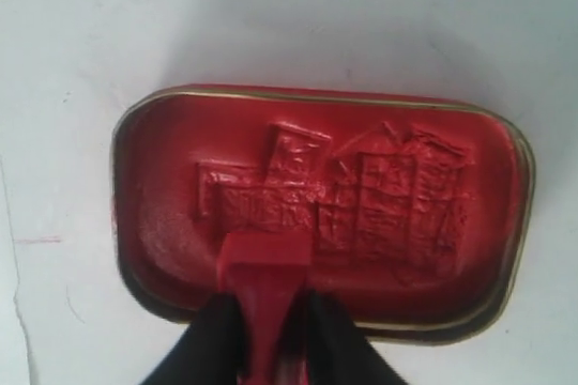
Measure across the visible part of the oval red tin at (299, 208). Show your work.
Actual size: about 14.4 cm
Edges: (115, 193), (525, 228)
Size in the image = sqrt((525 - 115)^2 + (228 - 193)^2) = 411 px
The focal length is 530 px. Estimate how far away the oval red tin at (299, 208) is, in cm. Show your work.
Distance = focal length * actual size / size in the image = 530 * 14.4 / 411 = 18.6 cm
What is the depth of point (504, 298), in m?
0.193
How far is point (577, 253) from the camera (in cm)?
19.8
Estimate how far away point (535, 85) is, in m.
0.180
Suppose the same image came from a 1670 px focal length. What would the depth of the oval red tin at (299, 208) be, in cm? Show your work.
Distance = focal length * actual size / size in the image = 1670 * 14.4 / 411 = 58.5 cm
